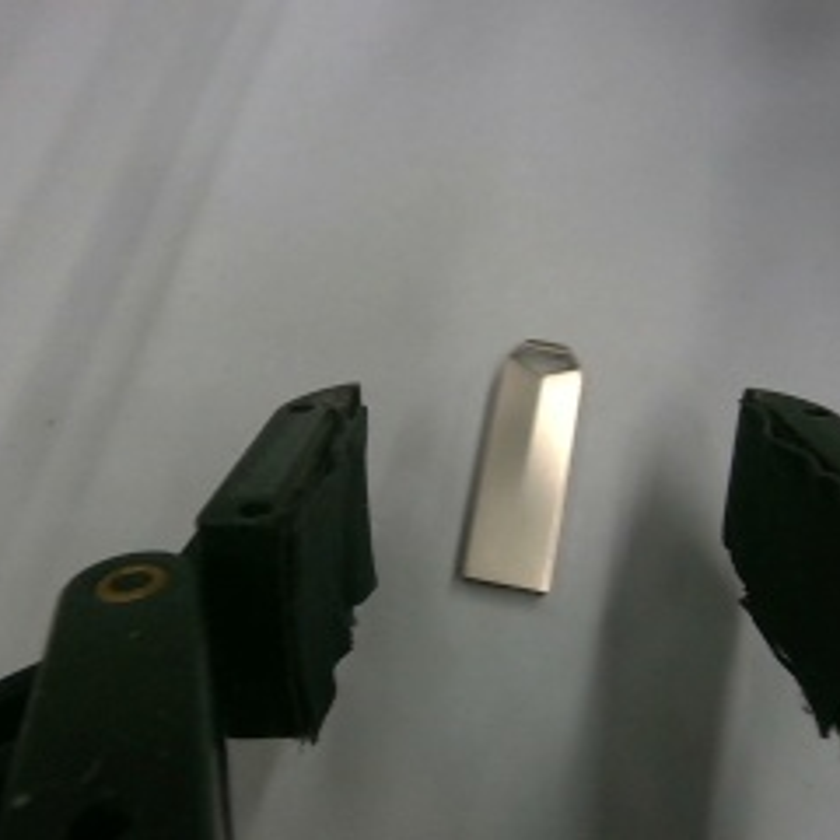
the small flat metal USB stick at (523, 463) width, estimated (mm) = 14
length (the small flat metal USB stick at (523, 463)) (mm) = 40
